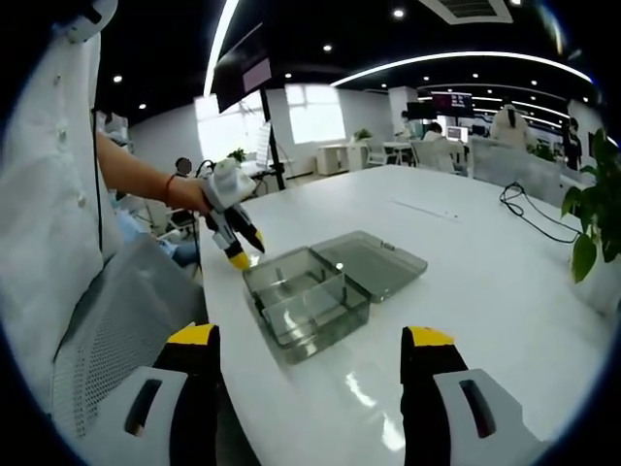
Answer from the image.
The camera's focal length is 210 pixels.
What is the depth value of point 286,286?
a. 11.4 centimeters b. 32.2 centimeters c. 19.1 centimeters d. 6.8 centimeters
b
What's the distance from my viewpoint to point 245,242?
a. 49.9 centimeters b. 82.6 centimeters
a
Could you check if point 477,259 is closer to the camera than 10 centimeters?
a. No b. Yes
a
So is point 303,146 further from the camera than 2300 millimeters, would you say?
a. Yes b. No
a
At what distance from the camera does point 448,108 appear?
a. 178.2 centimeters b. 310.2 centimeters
a
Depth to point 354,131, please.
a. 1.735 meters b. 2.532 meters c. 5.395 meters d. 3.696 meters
c
